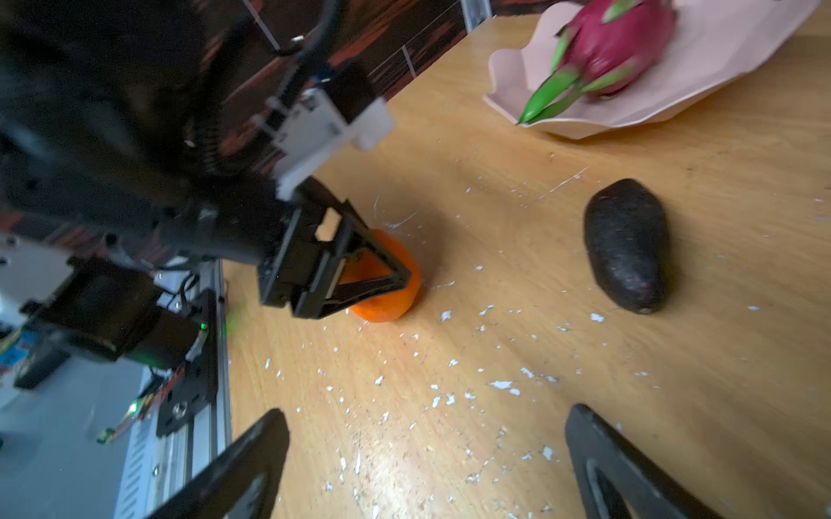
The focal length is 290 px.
> Is it the dark avocado or the bowl that's closer to the camera?
The dark avocado.
> Give the true size of the dark avocado along its longest axis. A rough figure will do.
~90 millimeters.
> What's the distance from my viewpoint to the orange? A rough figure will do.
~245 millimeters.
> Depth reading at the dragon fruit? A rough figure will do.
~262 millimeters.
